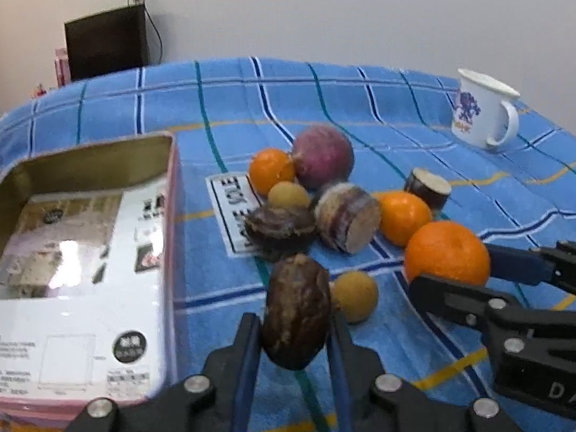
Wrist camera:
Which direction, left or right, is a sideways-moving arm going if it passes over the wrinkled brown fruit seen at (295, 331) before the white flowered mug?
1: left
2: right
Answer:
2
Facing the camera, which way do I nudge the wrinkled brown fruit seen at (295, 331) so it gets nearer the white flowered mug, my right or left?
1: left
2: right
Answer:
1
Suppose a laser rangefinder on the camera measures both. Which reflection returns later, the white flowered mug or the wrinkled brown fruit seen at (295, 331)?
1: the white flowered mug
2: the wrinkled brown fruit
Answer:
1
